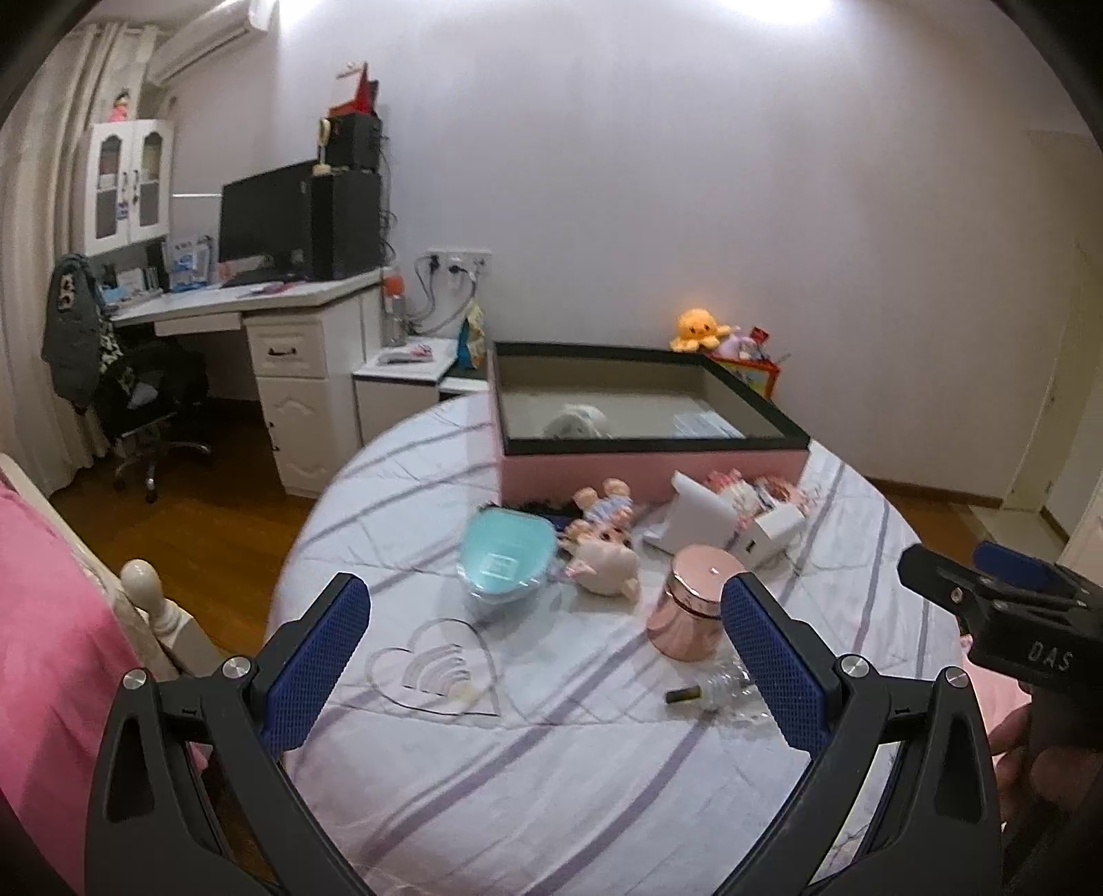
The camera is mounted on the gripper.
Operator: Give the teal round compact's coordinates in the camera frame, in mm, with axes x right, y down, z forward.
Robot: (-19, 53, 233)
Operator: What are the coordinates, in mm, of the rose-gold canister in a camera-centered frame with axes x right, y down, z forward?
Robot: (74, 90, 200)
